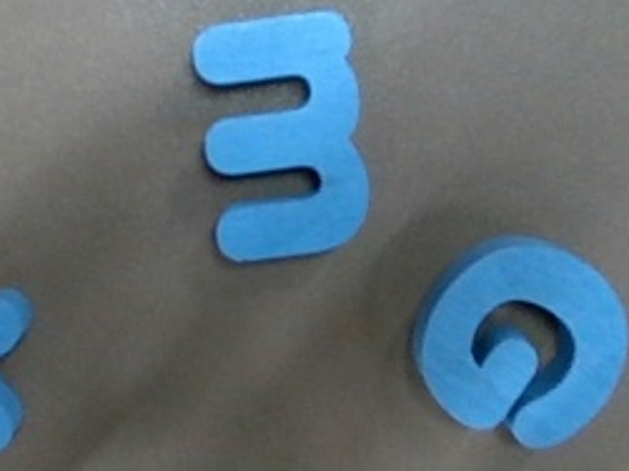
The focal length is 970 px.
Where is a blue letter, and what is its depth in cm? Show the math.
Pixel: (487, 382)
Edge pixels: (429, 295), (613, 387)
Size in the image = √((613 − 429)² + (387 − 295)²) = 206 px
True size ≈ 3.2 cm
Depth = focal length × true size ÷ size in the image = 970 × 3.2 ÷ 206 = 15.1 cm
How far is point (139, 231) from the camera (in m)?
0.156
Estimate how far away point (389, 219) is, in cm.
15.5
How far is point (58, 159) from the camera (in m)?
0.155
